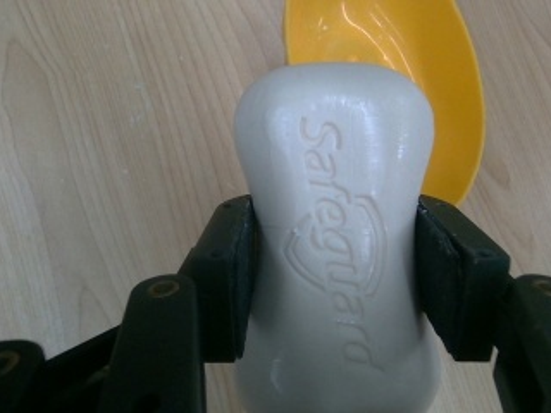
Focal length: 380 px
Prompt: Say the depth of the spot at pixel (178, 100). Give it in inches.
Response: 7.6 inches.

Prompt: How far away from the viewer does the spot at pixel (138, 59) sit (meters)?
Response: 0.195 meters.

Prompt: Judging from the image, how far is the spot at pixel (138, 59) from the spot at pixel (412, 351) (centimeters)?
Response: 18.5 centimeters.

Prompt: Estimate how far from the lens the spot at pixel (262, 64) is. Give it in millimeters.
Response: 197 millimeters.

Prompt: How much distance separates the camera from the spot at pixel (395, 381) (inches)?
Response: 3.2 inches.

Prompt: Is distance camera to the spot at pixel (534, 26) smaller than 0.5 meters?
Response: Yes.

